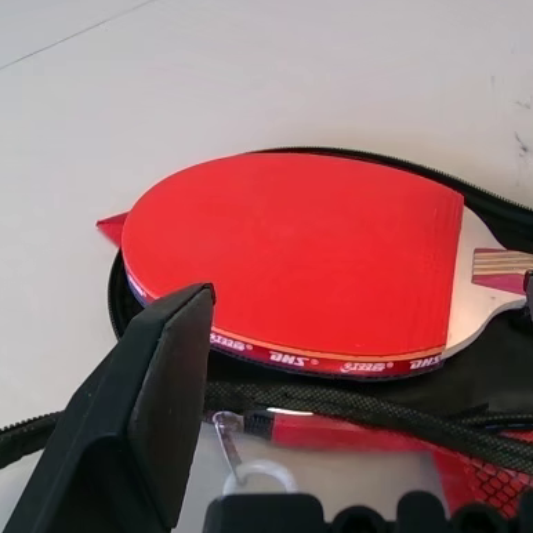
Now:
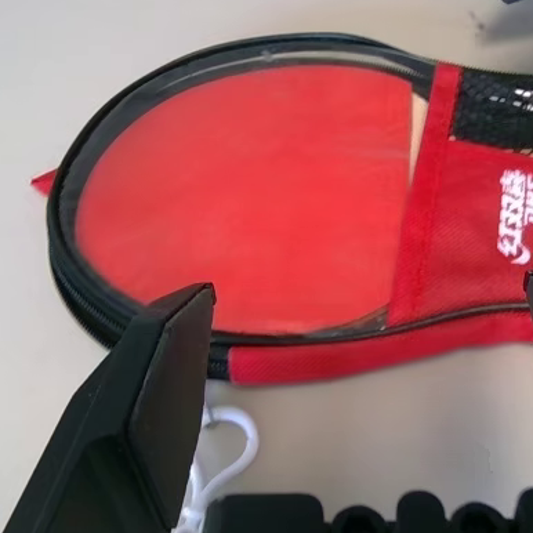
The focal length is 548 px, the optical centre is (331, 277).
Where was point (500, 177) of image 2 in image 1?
out of view
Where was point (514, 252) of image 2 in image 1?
out of view
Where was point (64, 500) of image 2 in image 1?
on the gripper
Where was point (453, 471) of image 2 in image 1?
out of view
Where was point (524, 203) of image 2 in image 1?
out of view
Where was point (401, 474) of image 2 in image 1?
out of view
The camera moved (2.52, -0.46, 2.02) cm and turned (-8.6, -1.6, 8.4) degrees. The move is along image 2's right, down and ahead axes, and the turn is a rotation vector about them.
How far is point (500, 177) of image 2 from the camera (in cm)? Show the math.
Same point in image 1: out of view, so can't triangulate
Depth ~ 20.8 cm
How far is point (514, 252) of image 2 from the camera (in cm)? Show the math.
Same point in image 1: out of view, so can't triangulate
Depth ~ 19.1 cm
